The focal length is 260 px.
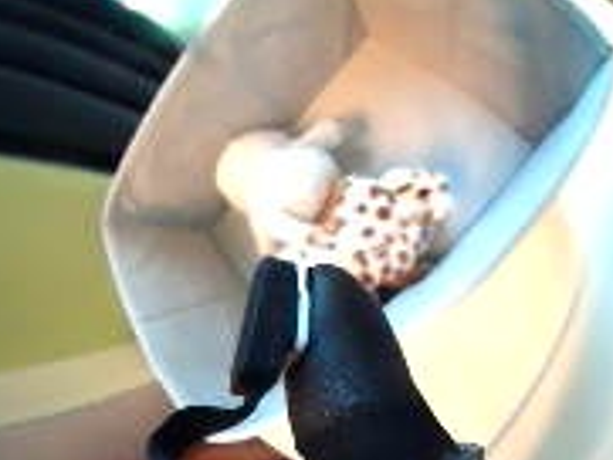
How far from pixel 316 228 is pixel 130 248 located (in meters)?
0.189

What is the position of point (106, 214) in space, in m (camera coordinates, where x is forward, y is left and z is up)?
(0.221, 0.206, 0.013)

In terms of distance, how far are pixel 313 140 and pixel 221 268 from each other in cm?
18.4

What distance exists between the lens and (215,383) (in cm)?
19.5

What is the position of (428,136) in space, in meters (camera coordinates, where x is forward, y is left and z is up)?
(0.258, -0.129, 0.092)

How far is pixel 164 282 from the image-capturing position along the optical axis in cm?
23.5

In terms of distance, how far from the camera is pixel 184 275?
25.9cm

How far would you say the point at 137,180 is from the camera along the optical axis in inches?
8.82

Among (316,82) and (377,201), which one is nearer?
(377,201)

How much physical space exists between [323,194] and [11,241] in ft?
1.351

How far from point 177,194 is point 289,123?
15.9cm

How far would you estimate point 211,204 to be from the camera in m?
0.316

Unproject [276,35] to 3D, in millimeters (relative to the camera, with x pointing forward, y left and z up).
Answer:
(212, 20, 186)

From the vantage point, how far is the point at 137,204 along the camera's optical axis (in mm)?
242

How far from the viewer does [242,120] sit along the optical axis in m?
0.258

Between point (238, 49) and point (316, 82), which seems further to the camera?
point (316, 82)

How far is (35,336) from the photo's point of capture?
25.3 centimetres

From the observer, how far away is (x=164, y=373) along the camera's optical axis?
174 millimetres

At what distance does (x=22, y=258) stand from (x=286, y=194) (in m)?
0.386

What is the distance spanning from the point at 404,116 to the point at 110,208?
1.075 feet
